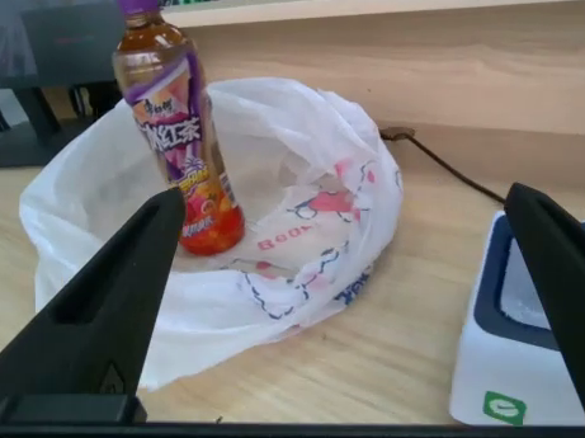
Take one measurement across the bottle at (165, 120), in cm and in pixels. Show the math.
Physical size: about 5.7 cm
Edges: (140, 129), (211, 106)
Size in pixels = sqrt((211 - 140)^2 + (129 - 106)^2) = 75 px
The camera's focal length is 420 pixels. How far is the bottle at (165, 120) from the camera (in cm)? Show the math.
Depth = focal length * physical size / size in pixels = 420 * 5.7 / 75 = 31.9 cm
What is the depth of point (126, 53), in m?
0.298
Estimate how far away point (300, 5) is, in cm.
45.3
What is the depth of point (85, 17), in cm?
59.2
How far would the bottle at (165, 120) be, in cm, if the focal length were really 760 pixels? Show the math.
Depth = focal length * physical size / size in pixels = 760 * 5.7 / 75 = 57.8 cm
